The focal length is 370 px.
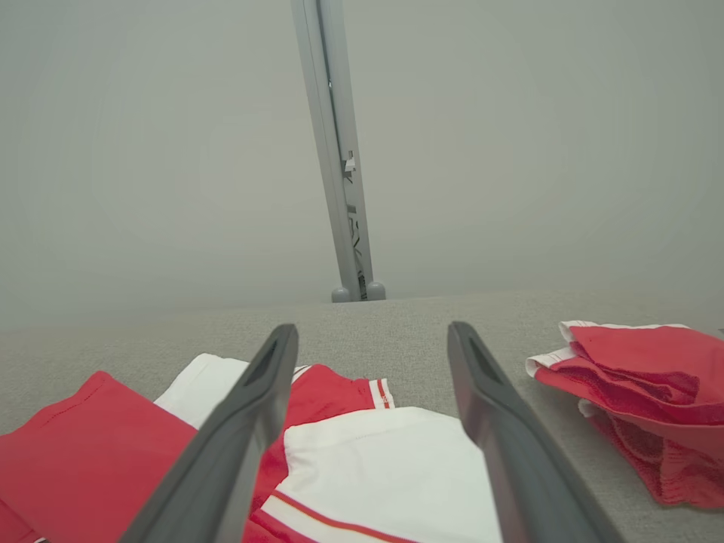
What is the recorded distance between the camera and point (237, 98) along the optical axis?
63.9cm

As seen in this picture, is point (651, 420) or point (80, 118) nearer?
point (651, 420)

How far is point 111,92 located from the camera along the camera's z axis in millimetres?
646

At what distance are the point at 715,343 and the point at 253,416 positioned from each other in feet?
1.132

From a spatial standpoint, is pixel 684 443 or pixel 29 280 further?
pixel 29 280

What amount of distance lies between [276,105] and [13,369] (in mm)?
517

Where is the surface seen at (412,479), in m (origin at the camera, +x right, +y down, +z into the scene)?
(0.031, 0.129, 0.221)

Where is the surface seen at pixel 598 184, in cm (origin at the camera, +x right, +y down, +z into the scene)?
(41.4, -15.3, 65.6)

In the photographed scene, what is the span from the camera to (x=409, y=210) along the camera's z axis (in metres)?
0.708

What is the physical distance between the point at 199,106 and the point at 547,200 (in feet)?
2.052

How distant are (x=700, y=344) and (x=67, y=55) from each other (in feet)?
2.992

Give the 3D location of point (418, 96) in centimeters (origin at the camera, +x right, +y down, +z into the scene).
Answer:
(9.1, -28.3, 62.4)

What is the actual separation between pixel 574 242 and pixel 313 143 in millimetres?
515

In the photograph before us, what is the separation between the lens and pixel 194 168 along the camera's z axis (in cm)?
69.4

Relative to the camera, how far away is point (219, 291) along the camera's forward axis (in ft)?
2.635

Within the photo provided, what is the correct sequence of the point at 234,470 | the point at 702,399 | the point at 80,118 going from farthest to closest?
the point at 80,118 → the point at 702,399 → the point at 234,470

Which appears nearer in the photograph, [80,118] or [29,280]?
[80,118]

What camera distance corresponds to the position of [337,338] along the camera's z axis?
389 millimetres

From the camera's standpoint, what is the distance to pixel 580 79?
0.592 m

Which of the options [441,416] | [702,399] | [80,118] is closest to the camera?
[702,399]

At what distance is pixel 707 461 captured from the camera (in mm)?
184

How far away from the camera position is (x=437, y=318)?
40.7 centimetres

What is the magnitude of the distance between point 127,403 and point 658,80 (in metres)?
0.825
